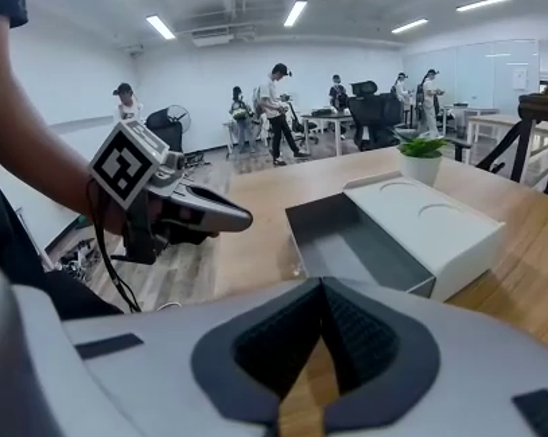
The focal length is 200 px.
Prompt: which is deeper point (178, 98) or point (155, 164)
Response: Point (178, 98).

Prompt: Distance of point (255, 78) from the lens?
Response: 481.0 centimeters.

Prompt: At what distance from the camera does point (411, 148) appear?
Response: 39.8 centimeters.

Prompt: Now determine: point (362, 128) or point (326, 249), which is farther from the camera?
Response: Point (362, 128).

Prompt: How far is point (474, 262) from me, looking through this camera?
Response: 18.1 centimeters.

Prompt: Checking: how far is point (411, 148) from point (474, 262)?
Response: 32.9 centimeters.

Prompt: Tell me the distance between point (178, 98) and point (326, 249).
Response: 616.9 centimeters.

